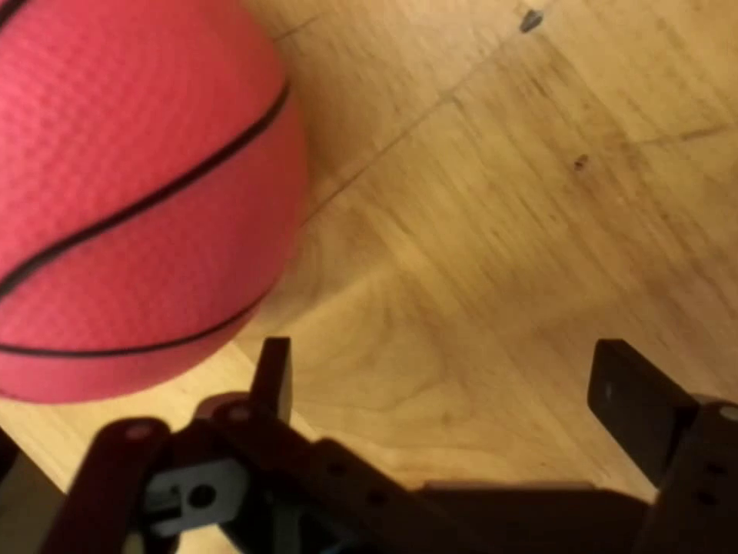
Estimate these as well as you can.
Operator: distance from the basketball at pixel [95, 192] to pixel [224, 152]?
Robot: approx 2.9 centimetres
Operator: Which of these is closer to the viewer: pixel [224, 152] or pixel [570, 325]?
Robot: Pixel [224, 152] is closer to the camera.
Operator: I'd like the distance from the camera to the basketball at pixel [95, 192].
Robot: Somewhere near 11.2 centimetres.
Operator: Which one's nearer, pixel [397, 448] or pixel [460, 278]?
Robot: It's pixel [460, 278].
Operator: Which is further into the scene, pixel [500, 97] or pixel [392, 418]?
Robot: Pixel [392, 418] is more distant.
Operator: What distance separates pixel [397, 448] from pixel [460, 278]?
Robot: Around 7.6 centimetres.
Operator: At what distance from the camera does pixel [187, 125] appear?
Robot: 12.0 centimetres, roughly.
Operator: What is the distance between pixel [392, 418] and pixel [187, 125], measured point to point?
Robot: About 14.0 centimetres.
